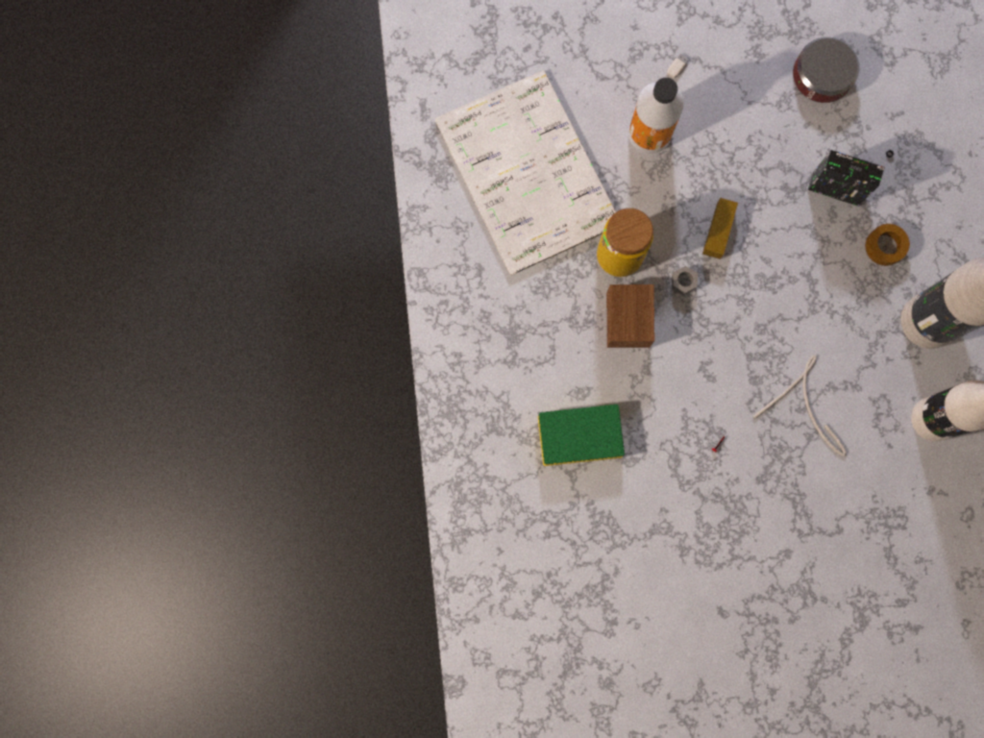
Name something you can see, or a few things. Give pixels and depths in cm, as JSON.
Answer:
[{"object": "sponge", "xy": [580, 434], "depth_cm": 149.5}, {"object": "bottle", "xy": [655, 115], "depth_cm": 147.7}]

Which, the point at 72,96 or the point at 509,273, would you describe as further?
the point at 72,96

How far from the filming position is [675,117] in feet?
4.869

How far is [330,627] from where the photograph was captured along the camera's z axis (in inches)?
85.06

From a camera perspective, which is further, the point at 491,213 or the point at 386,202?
the point at 386,202

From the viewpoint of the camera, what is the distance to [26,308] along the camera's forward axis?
7.430ft

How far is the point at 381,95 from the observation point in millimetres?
2340

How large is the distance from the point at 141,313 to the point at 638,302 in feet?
3.811

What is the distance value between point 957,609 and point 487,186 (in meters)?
0.829

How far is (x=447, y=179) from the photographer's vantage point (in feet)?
5.198

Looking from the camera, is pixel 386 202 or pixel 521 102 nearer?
pixel 521 102

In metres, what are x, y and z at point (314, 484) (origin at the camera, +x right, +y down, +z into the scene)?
(-0.340, 0.222, 2.206)

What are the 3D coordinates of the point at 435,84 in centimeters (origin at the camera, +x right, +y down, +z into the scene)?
(-7.8, -39.8, 160.8)

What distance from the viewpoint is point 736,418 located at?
5.012 feet

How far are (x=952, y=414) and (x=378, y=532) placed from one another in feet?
3.737

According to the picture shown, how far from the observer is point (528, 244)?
1.559 metres

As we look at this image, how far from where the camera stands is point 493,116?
1.590 metres

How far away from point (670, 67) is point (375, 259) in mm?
854
